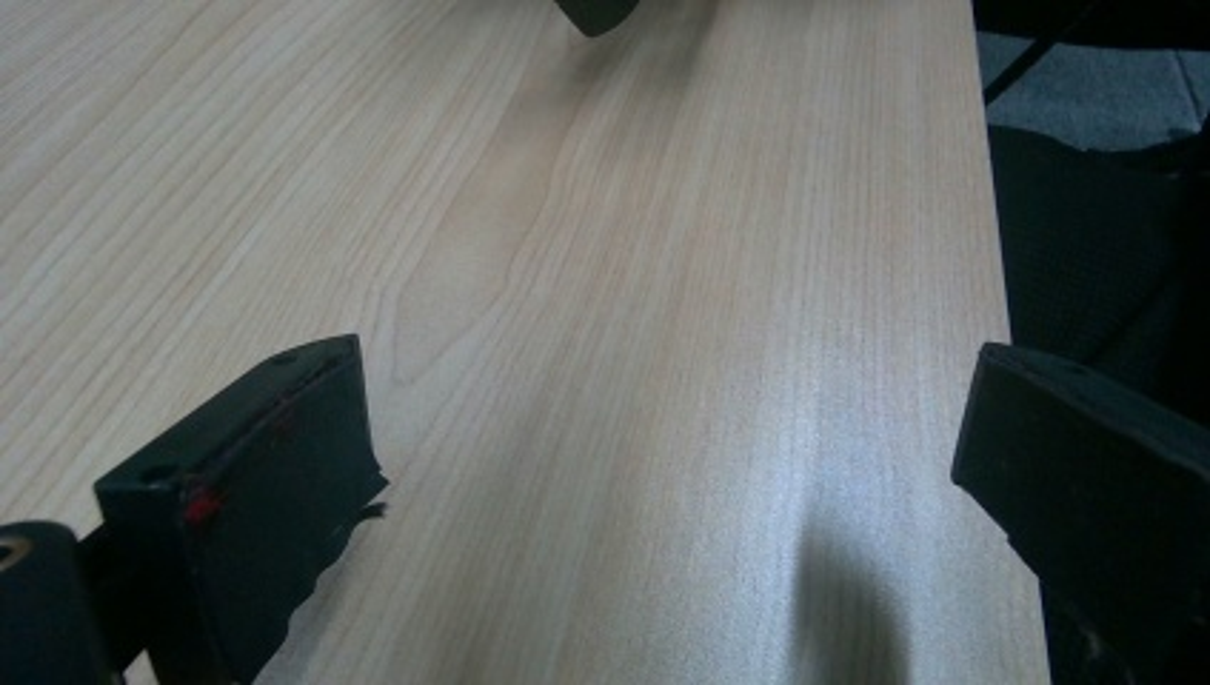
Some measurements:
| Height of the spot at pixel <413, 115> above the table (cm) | 0.0 |
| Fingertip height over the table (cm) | 1.7 |
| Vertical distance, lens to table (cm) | 11.3 |
